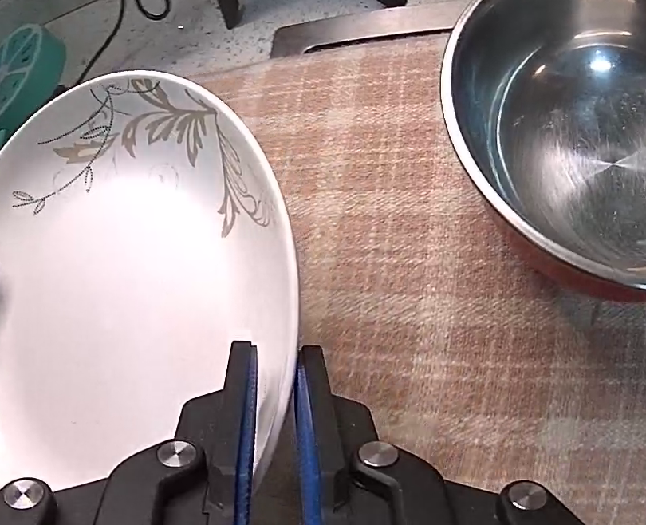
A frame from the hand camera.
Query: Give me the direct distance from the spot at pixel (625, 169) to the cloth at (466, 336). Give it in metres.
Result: 0.077 m
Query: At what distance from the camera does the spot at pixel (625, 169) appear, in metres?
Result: 0.139 m
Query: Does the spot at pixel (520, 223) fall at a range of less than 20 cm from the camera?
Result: yep
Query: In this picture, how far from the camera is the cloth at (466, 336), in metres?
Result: 0.156 m
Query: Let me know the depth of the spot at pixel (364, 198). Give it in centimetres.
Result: 18.1 cm
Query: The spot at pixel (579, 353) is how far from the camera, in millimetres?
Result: 140 mm
